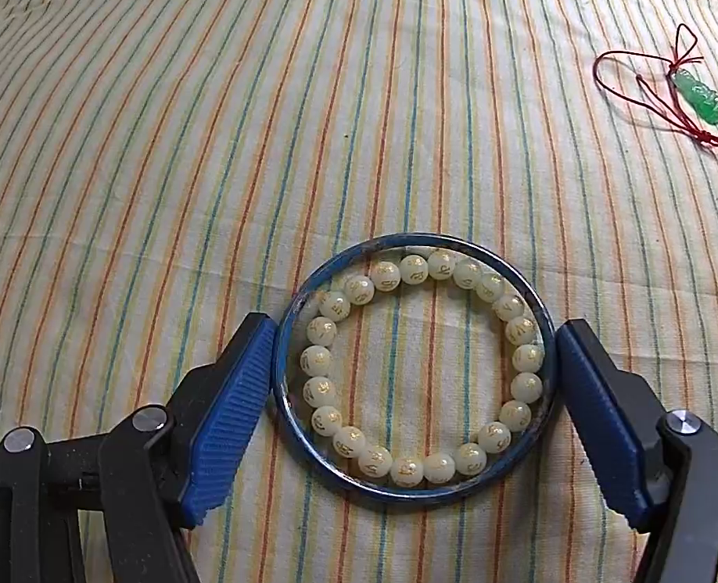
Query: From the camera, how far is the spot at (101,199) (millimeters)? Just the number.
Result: 134
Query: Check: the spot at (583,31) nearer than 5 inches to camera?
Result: No.
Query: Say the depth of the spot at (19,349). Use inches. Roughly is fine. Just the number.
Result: 5
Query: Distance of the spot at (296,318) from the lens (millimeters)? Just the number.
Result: 122
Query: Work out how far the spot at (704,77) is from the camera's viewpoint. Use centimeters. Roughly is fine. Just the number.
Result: 16
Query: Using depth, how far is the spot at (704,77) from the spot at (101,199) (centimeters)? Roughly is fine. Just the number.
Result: 25
